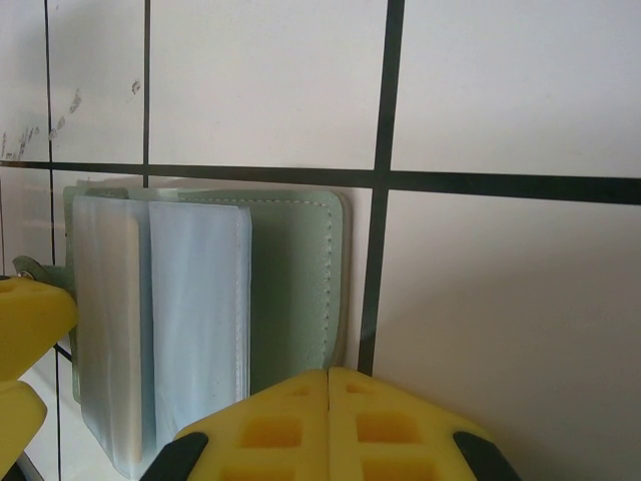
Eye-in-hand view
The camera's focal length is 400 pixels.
Input: I'd like the distance from the camera to pixel (x=567, y=452). Use a full sentence.
Output: Pixel (x=567, y=452) lies at roughly 65 millimeters from the camera.
Input: Which one is more distant from the lens: pixel (x=183, y=409) or pixel (x=339, y=52)? Use a full sentence.
Output: Given pixel (x=183, y=409) and pixel (x=339, y=52), the farther one from the lens is pixel (x=183, y=409).
Input: distance from camera to pixel (x=104, y=20)? Use a full sentence.
Output: Pixel (x=104, y=20) has a depth from the camera of 158 millimeters.
Input: pixel (x=387, y=139) or pixel (x=231, y=63) nearer to camera
Use a full sentence.
Output: Pixel (x=387, y=139) and pixel (x=231, y=63) differ in depth, and the closer of them is pixel (x=387, y=139).
